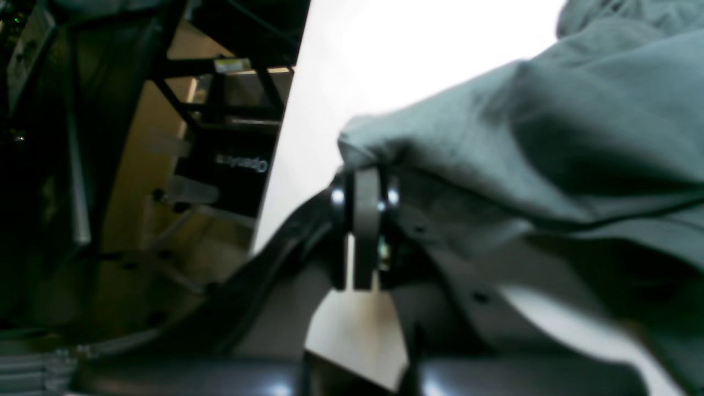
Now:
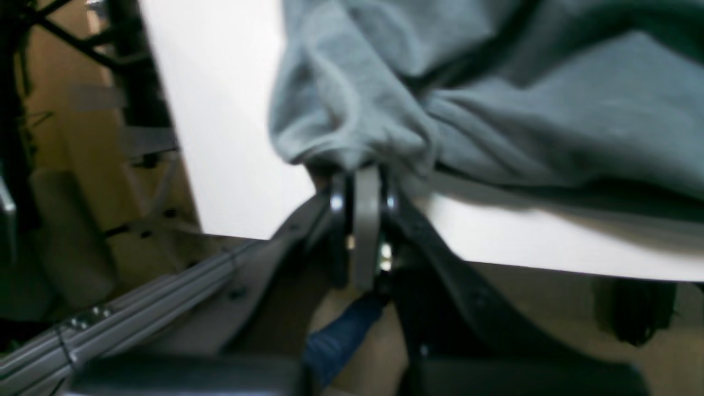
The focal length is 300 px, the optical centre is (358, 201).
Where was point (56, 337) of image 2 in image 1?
[39, 362]
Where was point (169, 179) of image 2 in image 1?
[181, 223]
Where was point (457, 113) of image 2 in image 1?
hidden
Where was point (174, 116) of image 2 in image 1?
[262, 216]
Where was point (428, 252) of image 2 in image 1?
on the gripper
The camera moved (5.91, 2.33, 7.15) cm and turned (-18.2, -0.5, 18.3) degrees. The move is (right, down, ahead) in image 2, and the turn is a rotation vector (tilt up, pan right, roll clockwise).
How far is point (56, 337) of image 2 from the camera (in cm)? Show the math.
In image 1: (39, 362)
Lens distortion: too large to triangulate
Depth by eye: about 43.3 cm
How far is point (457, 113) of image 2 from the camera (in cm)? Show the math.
In image 1: hidden, so can't triangulate
Depth by eye: about 14.1 cm
